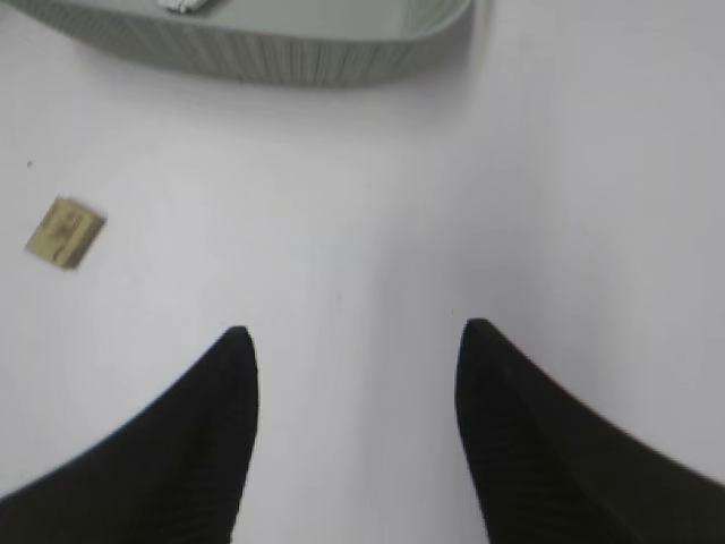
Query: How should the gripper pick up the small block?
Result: Pinch it gently by opposite sides
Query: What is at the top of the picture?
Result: A grey bin or tray
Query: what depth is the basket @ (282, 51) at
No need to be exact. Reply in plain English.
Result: Roughly 0.22 m from the viewpoint.
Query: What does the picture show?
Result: A small yellowish-brown block lies on a white surface near a grey bin, with two dark gripper fingers in the foreground.
